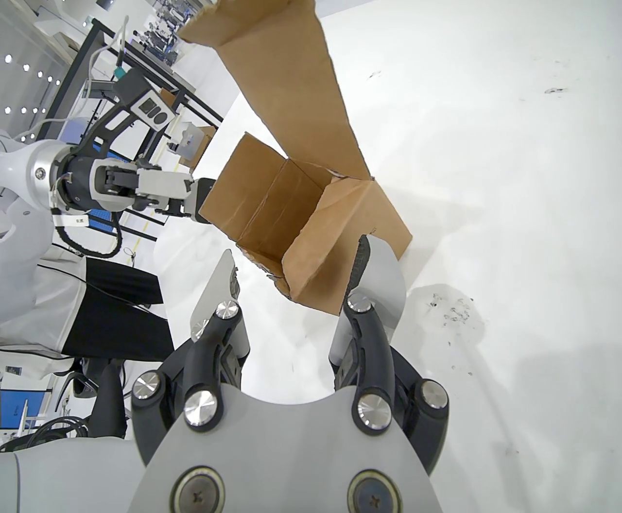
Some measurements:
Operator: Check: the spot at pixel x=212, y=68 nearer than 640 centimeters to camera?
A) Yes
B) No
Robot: A)
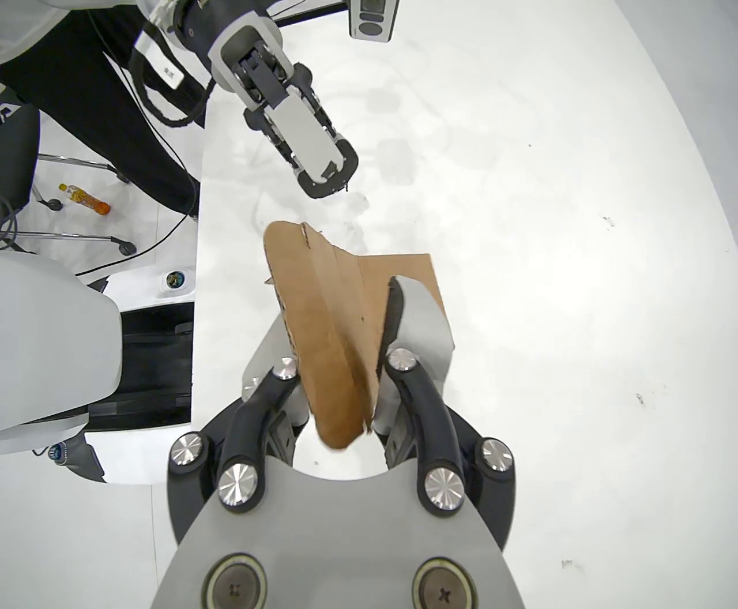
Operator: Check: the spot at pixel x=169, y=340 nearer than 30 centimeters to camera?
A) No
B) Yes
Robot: A)
